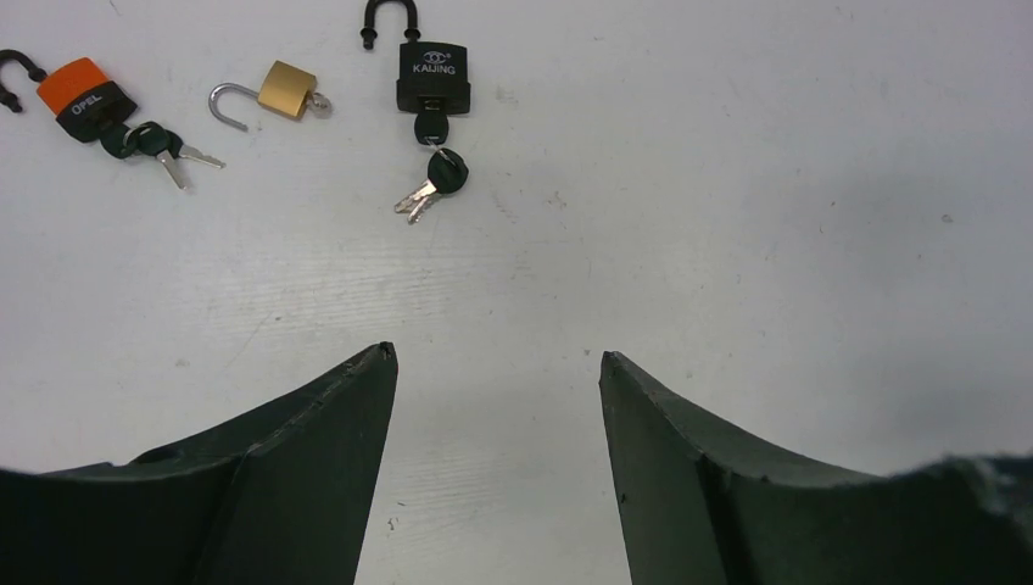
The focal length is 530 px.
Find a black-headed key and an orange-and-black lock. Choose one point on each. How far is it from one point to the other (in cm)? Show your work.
Black-headed key: pixel (446, 167), depth ≈ 40.3 cm
Orange-and-black lock: pixel (91, 104), depth ≈ 35.6 cm
Difference across the image ≈ 23.9 cm
Depth difference = 40.3 − 35.6 = 4.7 cm
Distance = √(difference across the image² + depth difference²) = √(23.9² + 4.7²) = 24.4 cm
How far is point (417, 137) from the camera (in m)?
0.406
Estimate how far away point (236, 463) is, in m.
0.070
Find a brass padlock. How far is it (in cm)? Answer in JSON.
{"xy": [289, 94], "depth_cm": 39.4}
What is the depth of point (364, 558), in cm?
39.1
